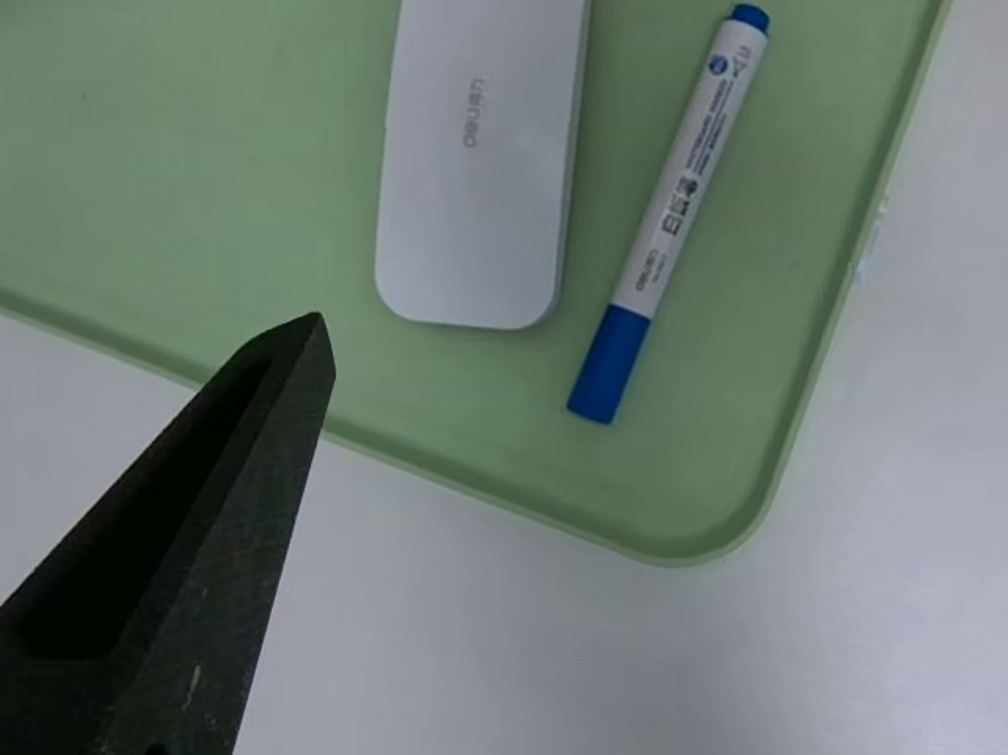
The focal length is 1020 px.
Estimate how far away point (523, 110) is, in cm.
32.2
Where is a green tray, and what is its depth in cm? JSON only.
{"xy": [98, 160], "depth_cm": 37.8}
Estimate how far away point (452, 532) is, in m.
0.36
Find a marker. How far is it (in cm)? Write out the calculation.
Location: (748, 27)
Edges: (588, 417), (756, 6)
Size in the image = √((756 - 588)² + (417 - 6)²) = 444 px
Physical size ≈ 14.5 cm
Distance = focal length · physical size / size in the image = 1020 · 14.5 / 444 = 33.3 cm
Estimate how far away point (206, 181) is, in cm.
37.1
